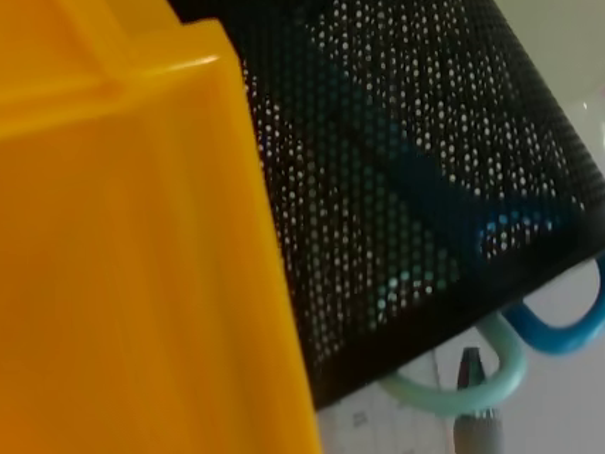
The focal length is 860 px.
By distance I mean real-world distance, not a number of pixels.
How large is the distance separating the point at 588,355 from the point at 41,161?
358mm

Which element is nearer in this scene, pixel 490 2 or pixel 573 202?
pixel 573 202

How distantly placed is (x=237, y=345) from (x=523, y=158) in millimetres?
77

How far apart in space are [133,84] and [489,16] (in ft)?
0.344

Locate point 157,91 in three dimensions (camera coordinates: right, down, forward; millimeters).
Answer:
(-17, -16, 101)

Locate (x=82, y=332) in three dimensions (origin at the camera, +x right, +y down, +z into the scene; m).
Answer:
(-0.037, 0.018, 0.143)

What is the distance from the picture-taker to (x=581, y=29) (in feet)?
0.875

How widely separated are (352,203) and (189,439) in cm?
5.8

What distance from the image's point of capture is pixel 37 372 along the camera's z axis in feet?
0.539

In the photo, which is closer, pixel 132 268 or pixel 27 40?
pixel 27 40

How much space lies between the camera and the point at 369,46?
0.564 feet

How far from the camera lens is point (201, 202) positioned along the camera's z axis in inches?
4.32

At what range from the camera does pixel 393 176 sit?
16.2cm

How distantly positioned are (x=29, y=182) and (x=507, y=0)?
20.9 cm

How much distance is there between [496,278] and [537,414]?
0.865ft

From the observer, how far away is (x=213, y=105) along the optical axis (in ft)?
0.344

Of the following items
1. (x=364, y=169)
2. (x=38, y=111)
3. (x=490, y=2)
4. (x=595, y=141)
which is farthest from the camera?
(x=595, y=141)

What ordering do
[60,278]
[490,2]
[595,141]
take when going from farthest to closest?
[595,141], [490,2], [60,278]

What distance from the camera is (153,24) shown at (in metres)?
0.103

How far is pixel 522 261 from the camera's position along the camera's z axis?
15.6 cm

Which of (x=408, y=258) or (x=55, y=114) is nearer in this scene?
(x=55, y=114)

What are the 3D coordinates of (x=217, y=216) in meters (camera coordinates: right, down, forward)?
(-0.011, -0.001, 0.110)

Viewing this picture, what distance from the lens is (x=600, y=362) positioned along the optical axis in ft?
1.408
